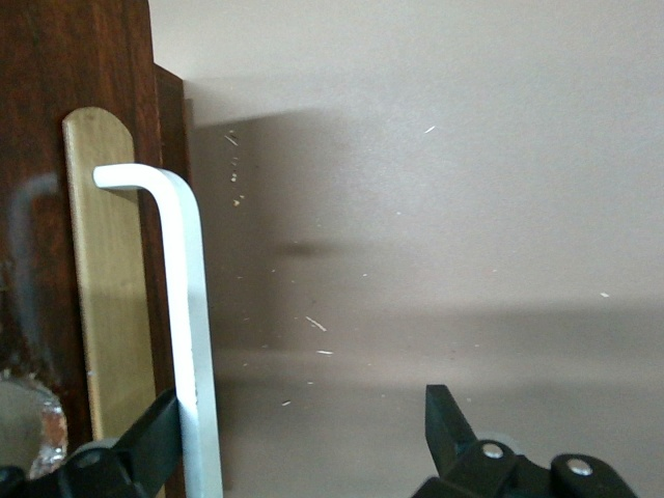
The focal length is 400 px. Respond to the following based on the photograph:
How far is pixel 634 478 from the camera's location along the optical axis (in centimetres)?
23.9

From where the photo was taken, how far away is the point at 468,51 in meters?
0.25

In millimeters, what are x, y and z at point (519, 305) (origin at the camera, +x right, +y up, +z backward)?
(114, -32, -249)

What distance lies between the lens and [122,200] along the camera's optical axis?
0.16 metres

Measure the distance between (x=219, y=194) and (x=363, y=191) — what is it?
10.8 centimetres

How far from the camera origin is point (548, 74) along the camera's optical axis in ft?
0.77

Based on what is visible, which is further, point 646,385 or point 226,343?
point 226,343

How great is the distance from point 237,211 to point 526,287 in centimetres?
20.2

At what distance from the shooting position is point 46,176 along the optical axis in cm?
14.0

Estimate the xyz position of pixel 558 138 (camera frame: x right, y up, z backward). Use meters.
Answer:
(0.132, 0.068, -0.236)

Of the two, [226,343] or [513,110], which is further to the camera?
[226,343]

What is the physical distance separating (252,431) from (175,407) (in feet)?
0.63

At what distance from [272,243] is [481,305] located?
0.15 meters

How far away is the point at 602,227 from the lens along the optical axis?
0.768 feet

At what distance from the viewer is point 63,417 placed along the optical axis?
0.15 metres

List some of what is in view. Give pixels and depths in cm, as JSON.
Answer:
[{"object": "white bar handle", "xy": [186, 311], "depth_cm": 13.2}]

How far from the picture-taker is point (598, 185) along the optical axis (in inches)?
9.17

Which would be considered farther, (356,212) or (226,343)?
(226,343)
